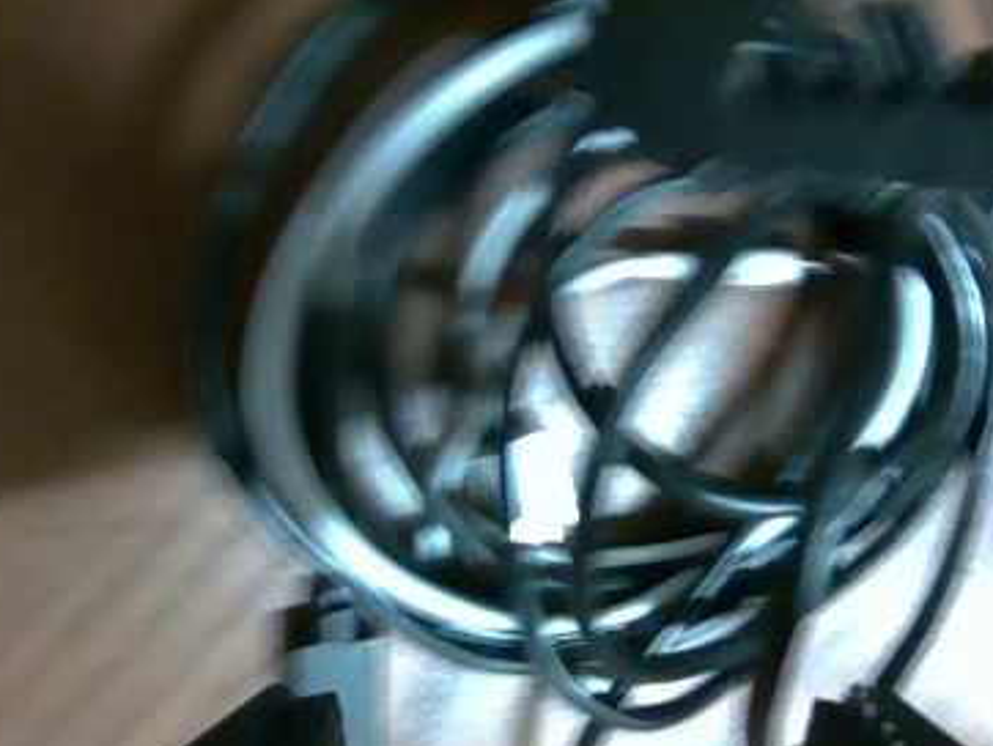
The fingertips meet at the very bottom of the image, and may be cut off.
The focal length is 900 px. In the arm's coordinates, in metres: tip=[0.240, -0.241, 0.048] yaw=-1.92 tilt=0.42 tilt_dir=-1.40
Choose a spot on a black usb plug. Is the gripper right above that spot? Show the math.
Black usb plug: at (333, 643)
Spot straight below the gripper: (455, 556)
Offset right in the image ≈ -0.020 m
Offset up in the image ≈ -0.014 m
Image right, in the arm's axes = (cos(yaw), sin(yaw)) = (cos(-1.92), sin(-1.92)) = (-0.342, -0.940)
Image up, in the arm's axes = (-sin(yaw), cos(yaw)) = (0.940, -0.342)
Move = offset right * image right + offset up * image up = -0.020 * (-0.342, -0.940) + (-0.014) * (0.940, -0.342) = (-0.006, 0.024) m
New position = tip + move = (0.240, -0.241) + (-0.006, 0.024) = (0.234, -0.217) m
Length of the move = sqrt((-0.006)^2 + 0.024^2) = 0.025 m
Lined up (within 0.02 m)? 0.025 >= 0.02, so no
